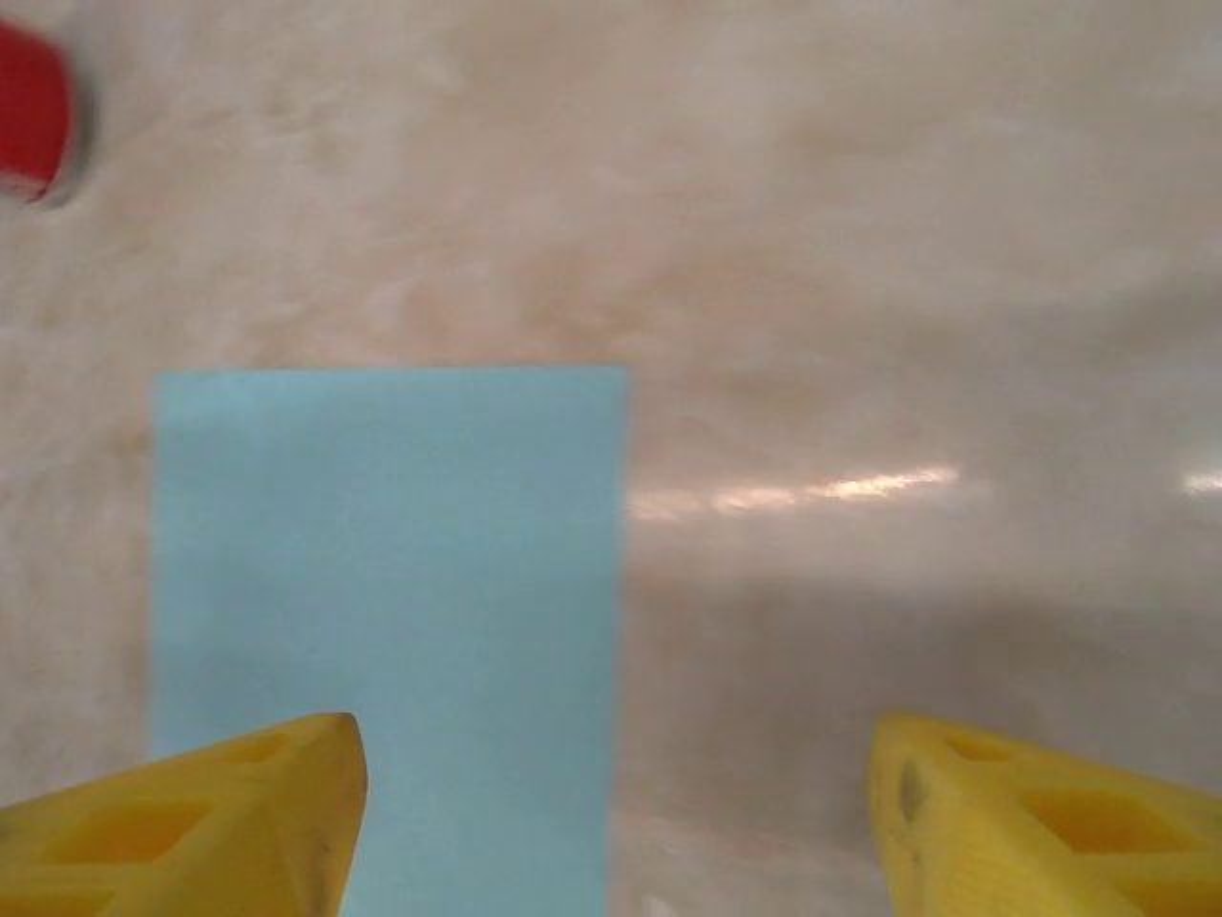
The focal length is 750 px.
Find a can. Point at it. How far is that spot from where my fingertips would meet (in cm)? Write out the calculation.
Where the fingertips would meet: at (616, 750), depth: about 9.3 cm
Can: at (44, 90), depth: about 27.3 cm
Forward = object depth - fingertip depth = 27.3 - 9.3 = 18.0 cm
Right of the fingertips: about -20.9 cm
Down from the fingertips: about -17.3 cm
Straight-line distance = sqrt(forward^2 + right^2 + down^2) = sqrt(18.0^2 + (-20.9)^2 + (-17.3)^2) = 32.6 cm
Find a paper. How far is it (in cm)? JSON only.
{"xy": [388, 545], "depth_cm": 21.7}
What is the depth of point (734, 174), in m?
0.165
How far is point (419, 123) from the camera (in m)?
0.210
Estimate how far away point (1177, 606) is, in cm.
12.8
